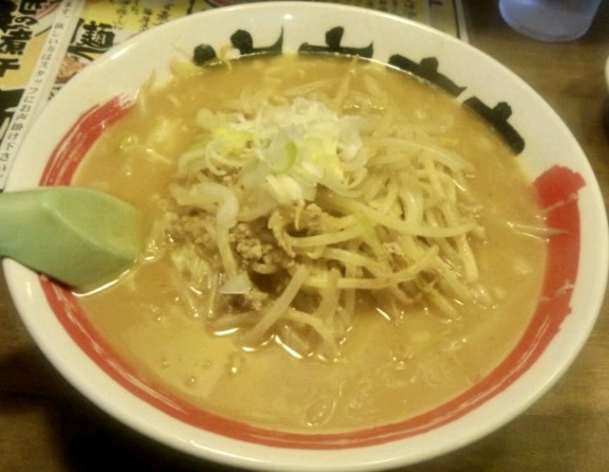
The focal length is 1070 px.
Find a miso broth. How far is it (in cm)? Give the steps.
Location: (377, 336)
Endpoints: (73, 180), (536, 304)
Apparent size = sqrt((536 - 73)^2 + (304 - 180)^2) = 479 px
Physical size ≈ 16.8 cm
Depth = focal length * physical size / apparent size = 1070 * 16.8 / 479 = 37.5 cm
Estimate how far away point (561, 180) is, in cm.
40.6
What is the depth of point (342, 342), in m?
0.370
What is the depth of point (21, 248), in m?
0.343
